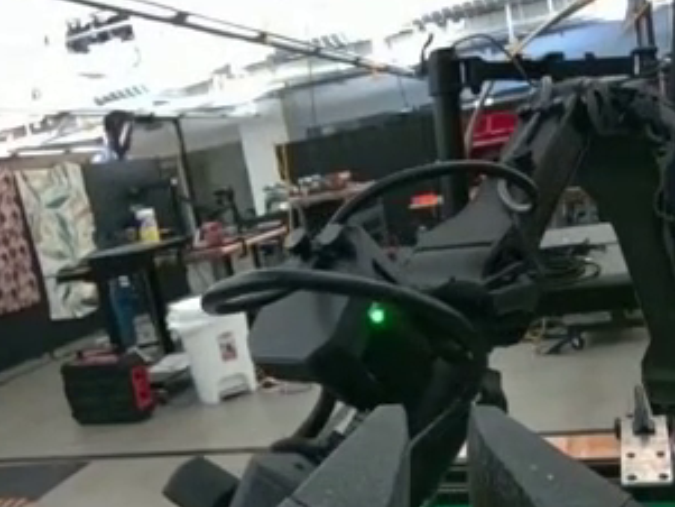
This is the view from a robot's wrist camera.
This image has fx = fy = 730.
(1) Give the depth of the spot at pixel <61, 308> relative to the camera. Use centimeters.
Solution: The depth is 558.7 centimeters.
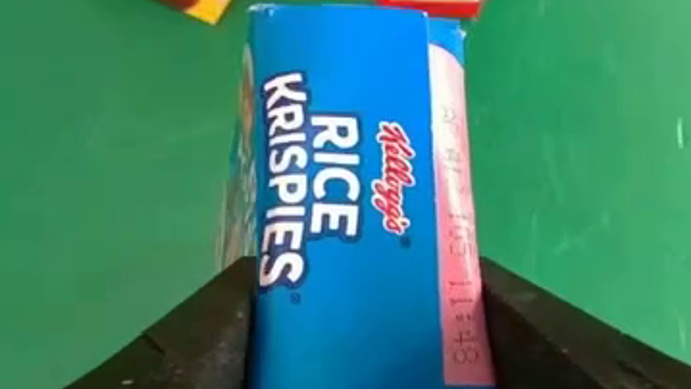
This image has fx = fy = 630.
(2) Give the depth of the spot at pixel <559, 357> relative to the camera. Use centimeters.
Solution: The depth is 7.2 centimeters.
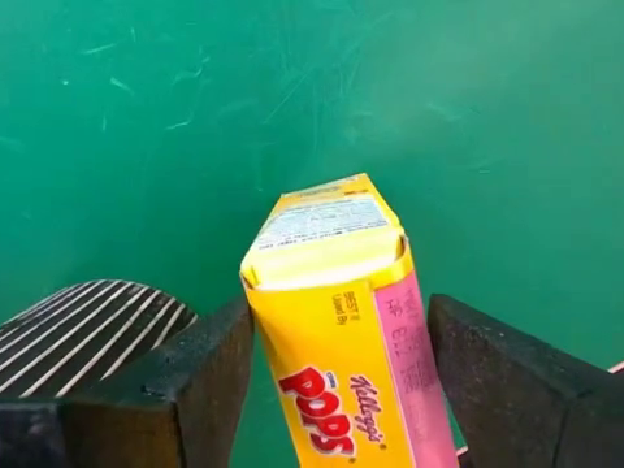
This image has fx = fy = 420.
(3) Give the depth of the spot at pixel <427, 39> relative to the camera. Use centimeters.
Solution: The depth is 19.8 centimeters.
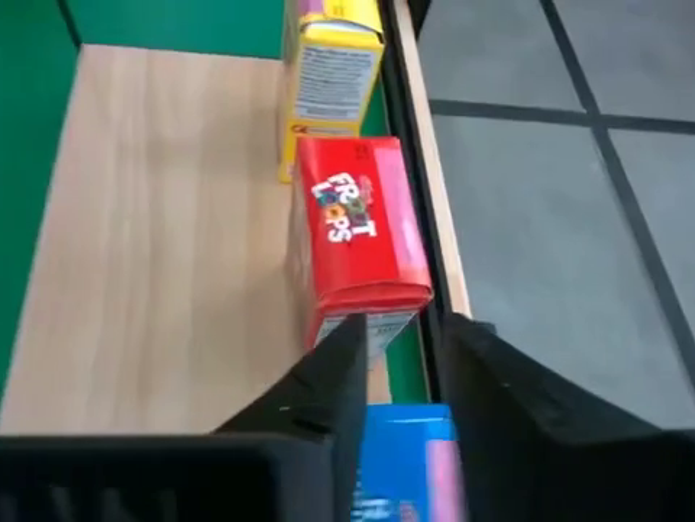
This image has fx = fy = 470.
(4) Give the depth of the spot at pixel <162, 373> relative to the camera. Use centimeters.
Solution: The depth is 25.3 centimeters.
